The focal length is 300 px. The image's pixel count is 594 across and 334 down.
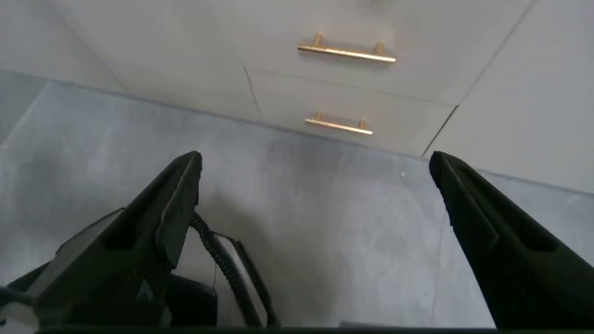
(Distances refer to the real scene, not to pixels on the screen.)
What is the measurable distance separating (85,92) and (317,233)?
883 millimetres

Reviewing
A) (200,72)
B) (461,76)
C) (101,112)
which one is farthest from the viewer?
(101,112)

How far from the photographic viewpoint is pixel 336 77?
558 mm

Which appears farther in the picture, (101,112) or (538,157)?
(101,112)

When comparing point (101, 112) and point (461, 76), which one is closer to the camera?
point (461, 76)

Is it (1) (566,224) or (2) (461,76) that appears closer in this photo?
(2) (461,76)

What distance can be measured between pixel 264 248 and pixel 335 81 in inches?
17.30

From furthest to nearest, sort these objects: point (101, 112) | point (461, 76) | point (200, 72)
point (101, 112) > point (200, 72) > point (461, 76)

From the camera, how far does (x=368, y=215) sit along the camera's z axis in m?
0.755

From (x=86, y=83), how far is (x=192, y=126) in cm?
30.9

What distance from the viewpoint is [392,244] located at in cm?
72.7

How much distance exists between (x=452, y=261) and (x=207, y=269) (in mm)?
584

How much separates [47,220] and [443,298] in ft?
3.444

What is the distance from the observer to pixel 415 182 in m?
0.773

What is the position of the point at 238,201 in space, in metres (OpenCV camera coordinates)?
(-0.153, 0.093, 0.805)

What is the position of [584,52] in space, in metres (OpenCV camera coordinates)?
(0.374, -0.148, 0.391)

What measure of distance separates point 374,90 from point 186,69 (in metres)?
0.403

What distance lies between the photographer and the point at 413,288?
0.689 meters

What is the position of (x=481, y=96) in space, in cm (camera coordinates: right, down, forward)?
(31.3, -11.9, 50.8)

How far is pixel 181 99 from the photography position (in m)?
0.804

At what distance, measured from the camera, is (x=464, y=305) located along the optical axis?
66.6 cm

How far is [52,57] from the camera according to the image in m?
0.760

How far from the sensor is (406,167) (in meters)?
0.790
